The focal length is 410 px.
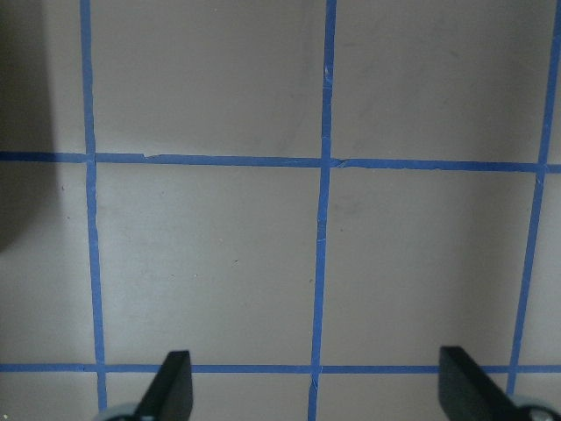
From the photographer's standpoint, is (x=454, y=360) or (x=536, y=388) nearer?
(x=454, y=360)

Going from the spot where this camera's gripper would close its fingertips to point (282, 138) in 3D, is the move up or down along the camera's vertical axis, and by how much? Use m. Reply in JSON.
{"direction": "up", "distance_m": 0.134}

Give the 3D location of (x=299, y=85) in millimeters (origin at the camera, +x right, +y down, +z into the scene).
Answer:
(18, -129, 422)

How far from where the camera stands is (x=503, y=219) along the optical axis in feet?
1.494

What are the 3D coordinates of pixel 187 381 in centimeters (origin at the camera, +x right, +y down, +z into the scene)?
(-3.2, 5.8, 13.9)

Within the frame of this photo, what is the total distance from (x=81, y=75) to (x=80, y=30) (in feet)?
0.144

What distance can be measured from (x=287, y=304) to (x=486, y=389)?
0.356m

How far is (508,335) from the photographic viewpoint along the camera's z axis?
18.88 inches

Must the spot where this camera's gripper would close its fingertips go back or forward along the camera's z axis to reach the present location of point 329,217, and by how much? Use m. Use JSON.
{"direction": "forward", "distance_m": 0.287}

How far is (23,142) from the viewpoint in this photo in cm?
41.8

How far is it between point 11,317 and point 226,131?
1.035ft

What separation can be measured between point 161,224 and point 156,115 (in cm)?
11.5

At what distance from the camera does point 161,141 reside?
42.6cm

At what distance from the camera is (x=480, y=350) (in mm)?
481

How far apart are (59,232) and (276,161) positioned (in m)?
0.245

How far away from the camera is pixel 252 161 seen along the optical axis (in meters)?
0.433

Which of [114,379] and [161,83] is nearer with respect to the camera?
[161,83]

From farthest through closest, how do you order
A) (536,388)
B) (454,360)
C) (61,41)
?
(536,388) → (61,41) → (454,360)

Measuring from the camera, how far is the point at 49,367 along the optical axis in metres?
0.463

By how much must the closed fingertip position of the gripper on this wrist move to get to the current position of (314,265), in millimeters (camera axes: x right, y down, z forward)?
(24, 4, 295)

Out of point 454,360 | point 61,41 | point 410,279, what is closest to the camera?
point 454,360

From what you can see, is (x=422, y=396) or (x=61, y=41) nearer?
(x=61, y=41)

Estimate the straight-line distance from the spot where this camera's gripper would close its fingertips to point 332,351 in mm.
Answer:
334

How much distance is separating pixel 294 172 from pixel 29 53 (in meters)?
0.291

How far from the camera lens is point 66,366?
0.463 m

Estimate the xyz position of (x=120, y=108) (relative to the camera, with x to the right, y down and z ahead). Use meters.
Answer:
(-0.166, -0.105, 0.418)

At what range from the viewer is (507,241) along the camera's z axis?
0.460m
